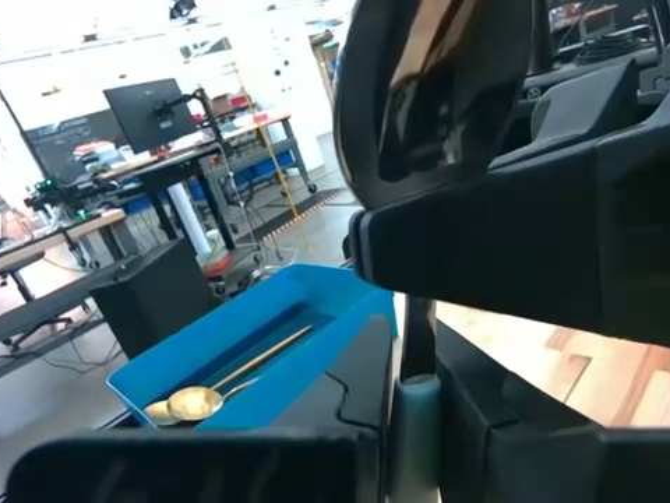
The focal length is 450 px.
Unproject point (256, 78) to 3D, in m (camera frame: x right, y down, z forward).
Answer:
(-0.924, -2.038, 5.416)

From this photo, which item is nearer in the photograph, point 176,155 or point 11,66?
point 176,155

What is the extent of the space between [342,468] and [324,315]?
54.7cm

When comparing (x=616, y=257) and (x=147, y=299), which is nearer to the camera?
(x=616, y=257)

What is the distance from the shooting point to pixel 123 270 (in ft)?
8.32

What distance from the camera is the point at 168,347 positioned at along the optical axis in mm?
503

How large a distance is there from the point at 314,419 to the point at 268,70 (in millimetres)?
5886

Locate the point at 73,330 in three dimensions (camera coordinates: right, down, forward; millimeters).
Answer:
(-1690, 512, 3011)

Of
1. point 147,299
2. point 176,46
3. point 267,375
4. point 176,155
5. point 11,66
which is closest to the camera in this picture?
point 267,375

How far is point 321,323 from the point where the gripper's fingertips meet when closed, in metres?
0.46

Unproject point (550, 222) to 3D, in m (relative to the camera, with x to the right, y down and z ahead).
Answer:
(0.032, -0.004, 0.066)

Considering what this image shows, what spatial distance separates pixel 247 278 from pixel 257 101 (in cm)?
279.7

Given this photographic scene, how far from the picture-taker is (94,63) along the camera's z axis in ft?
15.25

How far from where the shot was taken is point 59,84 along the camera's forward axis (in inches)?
178.53

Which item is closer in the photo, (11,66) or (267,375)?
(267,375)

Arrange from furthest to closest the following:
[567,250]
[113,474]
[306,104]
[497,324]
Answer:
1. [306,104]
2. [497,324]
3. [567,250]
4. [113,474]

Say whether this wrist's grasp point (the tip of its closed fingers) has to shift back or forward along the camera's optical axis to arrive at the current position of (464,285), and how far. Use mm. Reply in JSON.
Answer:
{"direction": "back", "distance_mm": 41}

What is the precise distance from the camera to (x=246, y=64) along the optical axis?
209.77 inches

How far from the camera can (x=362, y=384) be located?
6.9cm

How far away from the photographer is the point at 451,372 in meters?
0.07

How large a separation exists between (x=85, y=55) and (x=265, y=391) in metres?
5.29

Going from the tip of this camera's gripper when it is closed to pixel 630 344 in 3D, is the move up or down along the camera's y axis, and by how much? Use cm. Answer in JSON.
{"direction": "down", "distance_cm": 5.6}

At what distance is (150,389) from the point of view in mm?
487

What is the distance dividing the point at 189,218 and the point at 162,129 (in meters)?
0.82

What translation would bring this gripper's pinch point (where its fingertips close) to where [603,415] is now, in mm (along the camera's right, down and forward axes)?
(171, 94, 192)

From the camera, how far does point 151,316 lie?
7.908 feet

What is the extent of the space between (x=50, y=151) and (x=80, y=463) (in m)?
4.99
